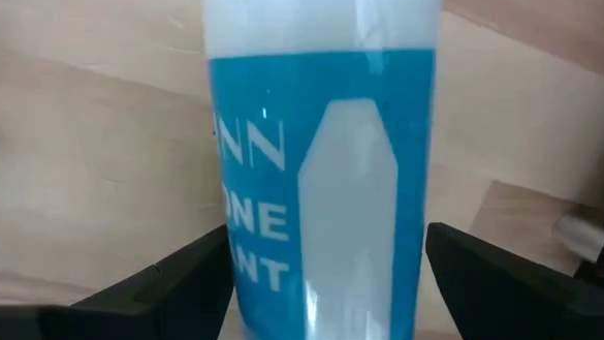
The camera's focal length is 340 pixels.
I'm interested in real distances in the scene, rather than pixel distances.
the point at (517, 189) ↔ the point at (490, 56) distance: 1.8 in
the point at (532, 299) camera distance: 2.5 in
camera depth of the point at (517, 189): 4.5 in
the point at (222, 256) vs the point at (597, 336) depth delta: 1.5 in
